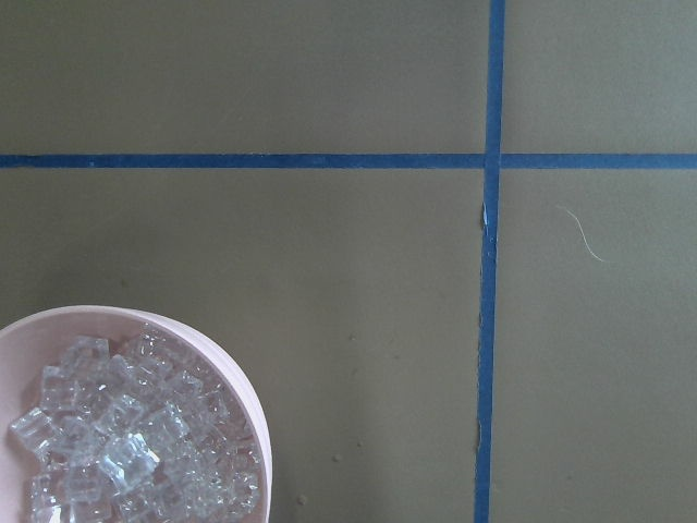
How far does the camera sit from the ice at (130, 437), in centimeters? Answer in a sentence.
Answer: The distance between the lens and the ice at (130, 437) is 31.7 cm.
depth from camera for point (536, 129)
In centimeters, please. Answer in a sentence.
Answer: The depth at point (536, 129) is 34.7 cm.
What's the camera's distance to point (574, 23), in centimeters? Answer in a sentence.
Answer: The camera is separated from point (574, 23) by 34.1 cm.
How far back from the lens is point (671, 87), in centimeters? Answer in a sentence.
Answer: The distance between the camera and point (671, 87) comes out to 33.9 cm.
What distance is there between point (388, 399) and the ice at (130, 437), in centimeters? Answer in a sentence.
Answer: The distance separating point (388, 399) and the ice at (130, 437) is roughly 17.3 cm.
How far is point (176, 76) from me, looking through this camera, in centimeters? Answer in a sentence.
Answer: As far as I can tell, point (176, 76) is 36.5 cm from the camera.
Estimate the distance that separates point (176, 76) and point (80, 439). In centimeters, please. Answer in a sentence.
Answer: The distance of point (176, 76) from point (80, 439) is about 25.9 cm.
